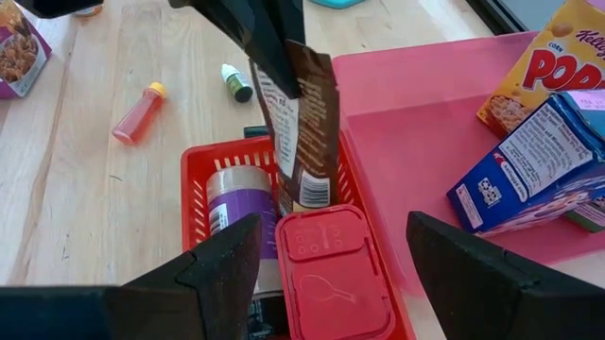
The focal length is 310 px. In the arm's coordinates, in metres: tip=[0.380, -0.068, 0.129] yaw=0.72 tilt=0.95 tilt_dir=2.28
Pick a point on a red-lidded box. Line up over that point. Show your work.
Red-lidded box: pixel (324, 269)
Where the gripper would land: (324, 262)
Offset right in the picture ≈ 0.001 m
Offset up in the picture ≈ -0.003 m
Picture right, in the arm's axes = (cos(yaw), sin(yaw)) = (cos(0.72), sin(0.72)) = (0.752, 0.659)
Picture up, in the arm's axes = (-sin(yaw), cos(yaw)) = (-0.659, 0.752)
Move = offset right × picture right + offset up × picture up = 0.001 × (0.752, 0.659) + (-0.003) × (-0.659, 0.752) = (0.003, -0.002) m
New position = tip + move = (0.380, -0.068) + (0.003, -0.002) = (0.383, -0.070) m
Length of the move = √(0.003² + (-0.002)²) = 0.004 m
Already lined up (within 0.02 m)? 0.004 < 0.02, so yes
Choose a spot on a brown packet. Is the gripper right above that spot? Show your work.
Brown packet: pixel (301, 132)
Where the gripper would land: (324, 262)
Offset right in the picture ≈ -0.012 m
Offset up in the picture ≈ 0.059 m
Picture right, in the arm's axes = (cos(yaw), sin(yaw)) = (cos(0.72), sin(0.72)) = (0.752, 0.659)
Picture up, in the arm's axes = (-sin(yaw), cos(yaw)) = (-0.659, 0.752)
Move = offset right × picture right + offset up × picture up = -0.012 × (0.752, 0.659) + 0.059 × (-0.659, 0.752) = (-0.048, 0.036) m
New position = tip + move = (0.380, -0.068) + (-0.048, 0.036) = (0.332, -0.032) m
Length of the move = √((-0.048)² + 0.036²) = 0.060 m
Lined up (within 0.02 m)? 0.060 ≥ 0.02, so no
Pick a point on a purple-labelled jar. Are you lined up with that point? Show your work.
Purple-labelled jar: pixel (233, 203)
Where the gripper would land: (324, 262)
Offset right in the picture ≈ -0.055 m
Offset up in the picture ≈ 0.048 m
Picture right, in the arm's axes = (cos(yaw), sin(yaw)) = (cos(0.72), sin(0.72)) = (0.752, 0.659)
Picture up, in the arm's axes = (-sin(yaw), cos(yaw)) = (-0.659, 0.752)
Move = offset right × picture right + offset up × picture up = -0.055 × (0.752, 0.659) + 0.048 × (-0.659, 0.752) = (-0.073, 0.000) m
New position = tip + move = (0.380, -0.068) + (-0.073, 0.000) = (0.307, -0.068) m
Length of the move = √((-0.073)² + 0.000²) = 0.073 m
Lined up (within 0.02 m)? 0.073 ≥ 0.02, so no
